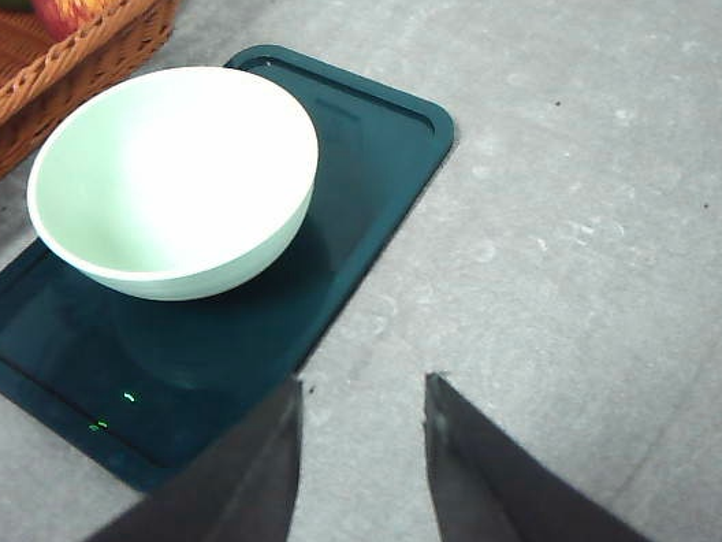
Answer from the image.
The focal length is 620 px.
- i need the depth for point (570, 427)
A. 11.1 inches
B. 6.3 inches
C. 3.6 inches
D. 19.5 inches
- A
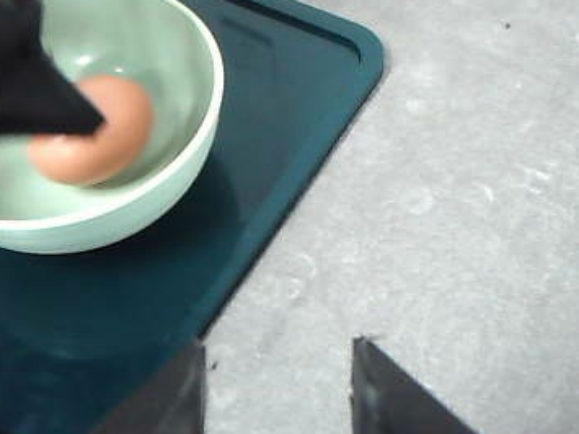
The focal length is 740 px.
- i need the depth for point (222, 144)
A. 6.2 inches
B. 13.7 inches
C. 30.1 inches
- B
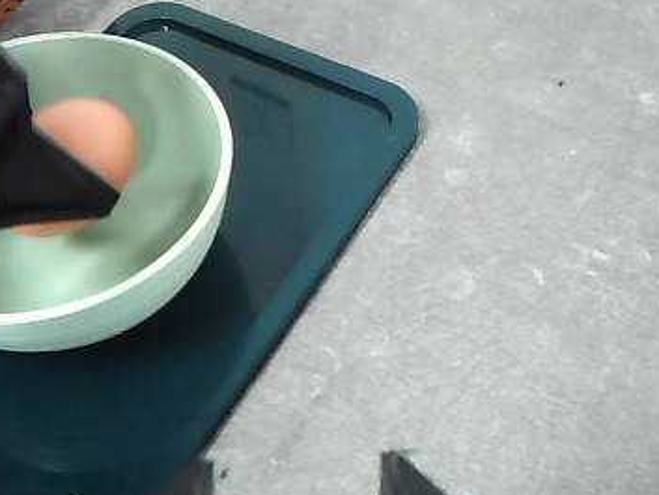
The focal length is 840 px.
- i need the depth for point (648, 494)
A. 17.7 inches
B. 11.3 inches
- B
